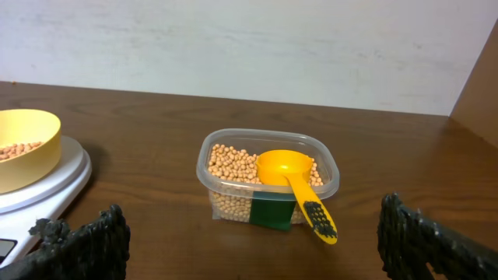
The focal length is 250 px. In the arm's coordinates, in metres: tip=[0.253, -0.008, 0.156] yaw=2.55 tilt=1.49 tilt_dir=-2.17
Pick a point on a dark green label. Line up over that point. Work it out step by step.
Dark green label: pixel (271, 214)
Going straight down, the gripper lands: below the picture
Gap right in the picture ≈ 0.038 m
Gap up in the picture ≈ 0.137 m
Picture right, in the arm's axes = (cos(yaw), sin(yaw)) = (cos(2.55), sin(2.55)) = (-0.830, 0.558)
Picture up, in the arm's axes = (-sin(yaw), cos(yaw)) = (-0.558, -0.830)
Move = gap right * picture right + gap up * picture up = 0.038 * (-0.830, 0.558) + 0.137 * (-0.558, -0.830) = (-0.108, -0.093) m
New position = tip + move = (0.253, -0.008) + (-0.108, -0.093) = (0.145, -0.101) m
Distance to move = sqrt((-0.108)^2 + (-0.093)^2) = 0.143 m
Lined up already (within 0.02 m)? 0.143 >= 0.02, so no
